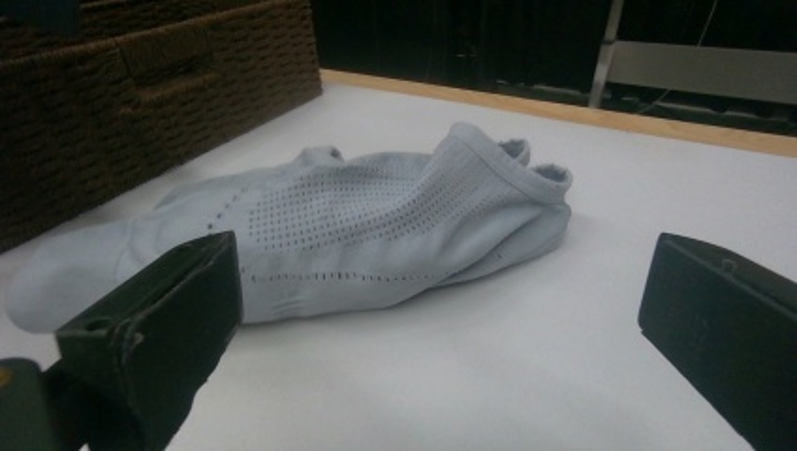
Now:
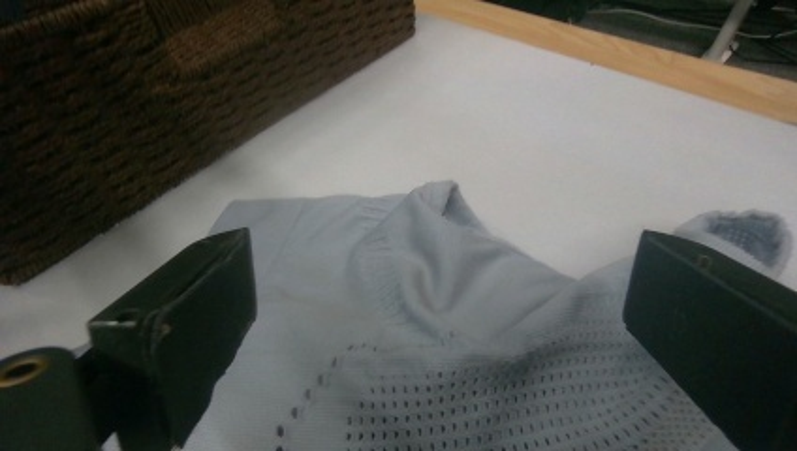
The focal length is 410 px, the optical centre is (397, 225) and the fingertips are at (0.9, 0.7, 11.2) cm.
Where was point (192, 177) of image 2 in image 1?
[145, 183]
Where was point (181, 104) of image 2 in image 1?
[140, 123]
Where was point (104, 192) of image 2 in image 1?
[74, 184]
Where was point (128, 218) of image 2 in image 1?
[91, 210]
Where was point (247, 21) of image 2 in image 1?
[191, 70]
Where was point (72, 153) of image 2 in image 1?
[54, 149]
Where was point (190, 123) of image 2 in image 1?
[146, 138]
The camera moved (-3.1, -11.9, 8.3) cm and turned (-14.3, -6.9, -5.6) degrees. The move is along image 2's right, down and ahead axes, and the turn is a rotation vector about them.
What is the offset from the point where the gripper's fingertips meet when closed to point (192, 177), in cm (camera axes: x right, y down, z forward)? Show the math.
In image 1: (145, 183)
Lens distortion: small
Without the rotation = (145, 183) rotated by (14.3, 6.9, 5.6) degrees = (205, 58)
Disparity in y = 58 − 177 = -119 px
Pixels from centre = 58 − 225 = -167 px
Depth = (focal length × move down − pixels from centre × move ahead) ÷ disparity = (410 × (-11.9) − (-167) × 8.3) ÷ (-119) = (-4879 − (-1386.1)) ÷ (-119) = -3492.9 ÷ (-119) = 29.4 cm
Right of the camera ≈ -14.9 cm
Down from the camera ≈ -3.4 cm
From the fingertips = (right, down, depth) − fingertips = (-14.9, -3.4, 29.4) − (0.9, 0.7, 11.2) = (-15.8, -4.1, 18.2) cm
Between the fingers? no
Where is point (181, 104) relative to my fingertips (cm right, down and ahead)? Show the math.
In image 1: (140, 123)
Lens distortion: small
Without the rotation = (140, 123) rotated by (14.3, 6.9, 5.6) degrees = (198, -8)
Disparity in y = -8 − 104 = -112 px
Pixels from centre = -8 − 225 = -233 px
Depth = (focal length × move down − pixels from centre × move ahead) ÷ disparity = (410 × (-11.9) − (-233) × 8.3) ÷ (-112) = (-4879 − (-1933.9)) ÷ (-112) = -2945.1 ÷ (-112) = 26.3 cm
Right of the camera = (x − centre x) × depth ÷ focal length = (181 − 397) × 26.3 ÷ 410 = -13.9 cm
Down from the camera = (y − centre y) × depth ÷ focal length = (104 − 225) × 26.3 ÷ 410 = -7.8 cm
From the fingertips = (right, down, depth) − fingertips = (-13.9, -7.8, 26.3) − (0.9, 0.7, 11.2) = (-14.8, -8.5, 15.1) cm
Between the fingers? no
